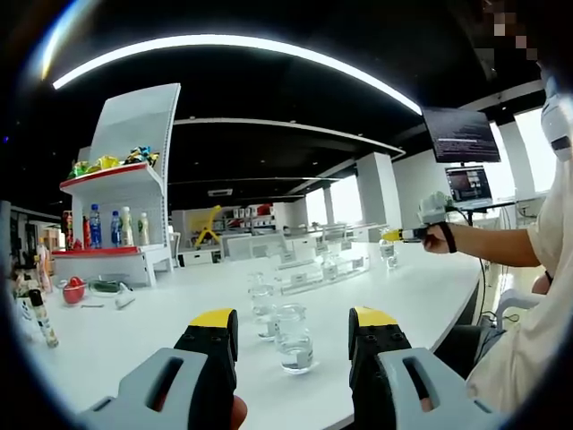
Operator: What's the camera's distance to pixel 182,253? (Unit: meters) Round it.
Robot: It's roughly 2.18 m from the lens.
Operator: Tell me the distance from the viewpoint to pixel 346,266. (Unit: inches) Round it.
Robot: I'd say 23 in.
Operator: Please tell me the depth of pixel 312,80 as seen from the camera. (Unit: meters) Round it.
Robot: 2.18 m, roughly.
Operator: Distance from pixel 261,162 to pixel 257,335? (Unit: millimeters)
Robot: About 4660 mm apart.
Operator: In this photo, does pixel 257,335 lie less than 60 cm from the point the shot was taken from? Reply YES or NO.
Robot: YES
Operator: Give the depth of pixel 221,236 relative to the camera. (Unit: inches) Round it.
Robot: Estimated at 89 in.
